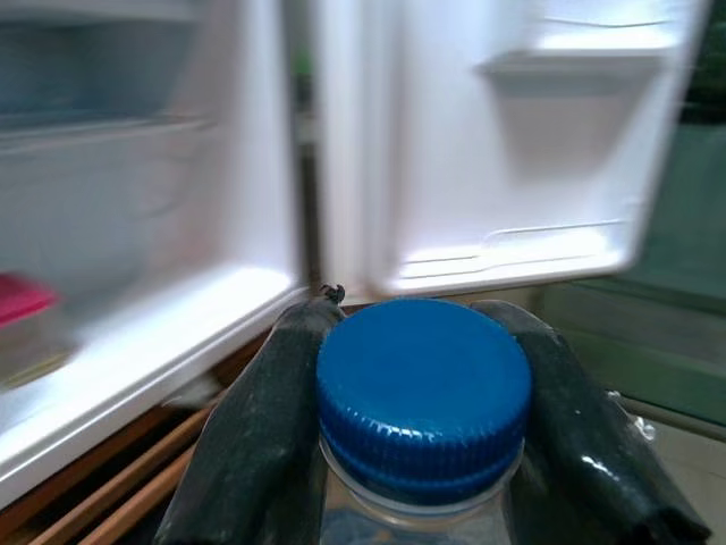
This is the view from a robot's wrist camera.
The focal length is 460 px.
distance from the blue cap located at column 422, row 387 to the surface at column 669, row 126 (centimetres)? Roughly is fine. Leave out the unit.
54
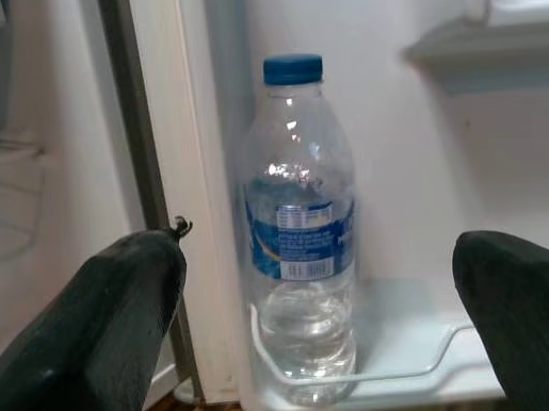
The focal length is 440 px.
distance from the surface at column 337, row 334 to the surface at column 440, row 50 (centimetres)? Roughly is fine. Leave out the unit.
19
